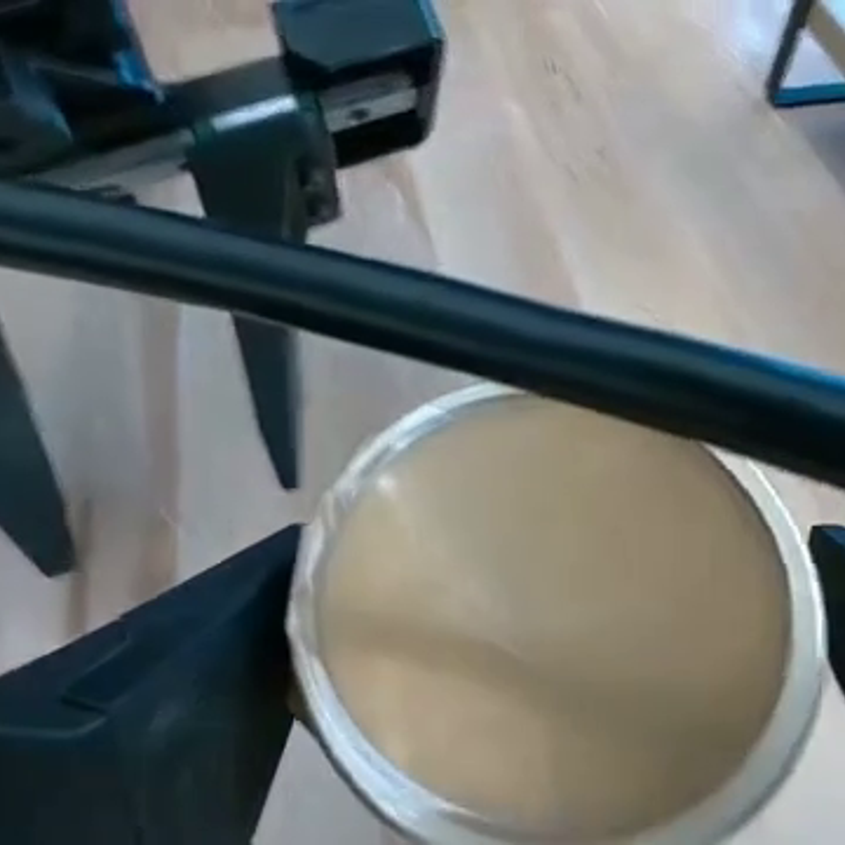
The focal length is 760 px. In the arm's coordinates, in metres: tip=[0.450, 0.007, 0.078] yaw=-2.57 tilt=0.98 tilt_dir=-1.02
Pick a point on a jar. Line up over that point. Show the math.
Jar: at (552, 616)
Where the gripper would land: (570, 556)
Error right in the image: about -0.004 m
Error up in the image: about -0.014 m
Image right, in the arm's axes = (cos(yaw), sin(yaw)) = (cos(-2.57), sin(-2.57)) = (-0.841, -0.541)
Image up, in the arm's axes = (-sin(yaw), cos(yaw)) = (0.541, -0.841)
Move = error right * image right + error up * image up = -0.004 * (-0.841, -0.541) + (-0.014) * (0.541, -0.841) = (-0.004, 0.014) m
New position = tip + move = (0.450, 0.007) + (-0.004, 0.014) = (0.446, 0.021) m
Distance to move = sqrt((-0.004)^2 + 0.014^2) = 0.015 m
Lined up before the move (within 0.02 m)? 0.015 < 0.02, so yes
